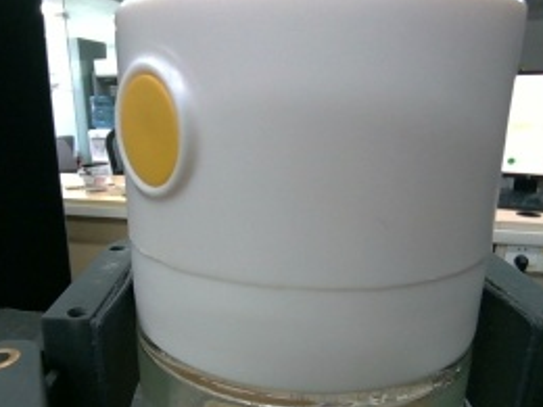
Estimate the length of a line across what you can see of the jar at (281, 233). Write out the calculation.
True span ≈ 5.5 cm
Edge pixels: (130, 233), (491, 233)
Span in the image = 491 − 130 = 361 px
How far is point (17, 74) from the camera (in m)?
1.131
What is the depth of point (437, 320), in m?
0.066
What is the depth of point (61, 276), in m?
1.277
